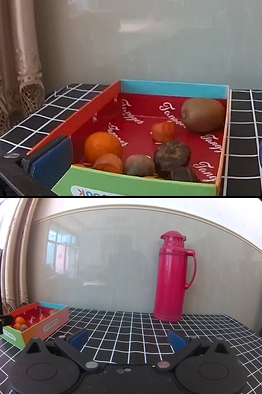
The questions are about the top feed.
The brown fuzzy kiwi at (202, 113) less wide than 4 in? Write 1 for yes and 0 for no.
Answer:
1
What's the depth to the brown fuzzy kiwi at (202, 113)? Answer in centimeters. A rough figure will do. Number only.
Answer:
39
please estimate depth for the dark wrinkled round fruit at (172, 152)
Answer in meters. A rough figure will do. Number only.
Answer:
0.31
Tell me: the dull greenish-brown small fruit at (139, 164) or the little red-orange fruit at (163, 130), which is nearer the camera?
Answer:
dull greenish-brown small fruit
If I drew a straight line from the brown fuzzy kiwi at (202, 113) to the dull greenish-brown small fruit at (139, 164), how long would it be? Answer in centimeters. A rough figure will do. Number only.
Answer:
13
